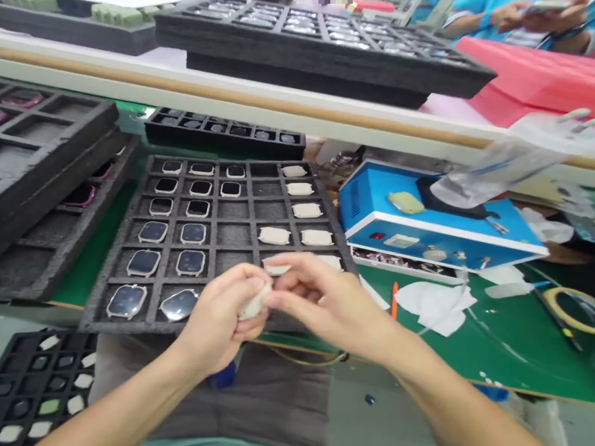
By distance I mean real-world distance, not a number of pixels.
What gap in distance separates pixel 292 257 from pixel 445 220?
0.28m

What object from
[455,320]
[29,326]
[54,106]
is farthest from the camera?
[29,326]

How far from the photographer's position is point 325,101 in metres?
0.32

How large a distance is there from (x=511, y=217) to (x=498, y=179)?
4.74 inches

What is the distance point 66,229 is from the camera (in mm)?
263

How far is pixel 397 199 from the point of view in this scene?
0.40 m

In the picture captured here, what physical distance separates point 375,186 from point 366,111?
0.15m

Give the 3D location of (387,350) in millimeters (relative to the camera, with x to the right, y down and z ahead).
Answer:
(69, 136, 221)

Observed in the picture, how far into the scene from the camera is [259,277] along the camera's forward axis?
244 millimetres

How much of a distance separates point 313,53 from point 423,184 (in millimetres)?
308

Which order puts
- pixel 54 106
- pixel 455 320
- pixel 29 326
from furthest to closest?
pixel 29 326 > pixel 455 320 > pixel 54 106

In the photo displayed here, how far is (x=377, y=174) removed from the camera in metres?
0.45

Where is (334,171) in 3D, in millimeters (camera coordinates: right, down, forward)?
(76, -153, 568)

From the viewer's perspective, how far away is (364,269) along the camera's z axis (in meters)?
0.45

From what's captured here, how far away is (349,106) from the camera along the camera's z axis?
32.4 centimetres

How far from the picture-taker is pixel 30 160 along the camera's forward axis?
0.675 feet

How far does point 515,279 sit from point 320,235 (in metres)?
0.41

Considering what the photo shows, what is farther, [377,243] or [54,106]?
[377,243]

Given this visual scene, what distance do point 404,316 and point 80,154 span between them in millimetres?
574

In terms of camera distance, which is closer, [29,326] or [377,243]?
[377,243]

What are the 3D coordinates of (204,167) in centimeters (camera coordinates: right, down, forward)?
(-19.8, -15.8, 48.0)

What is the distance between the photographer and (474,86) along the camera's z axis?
1.187ft

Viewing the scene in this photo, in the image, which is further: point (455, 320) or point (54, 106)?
point (455, 320)
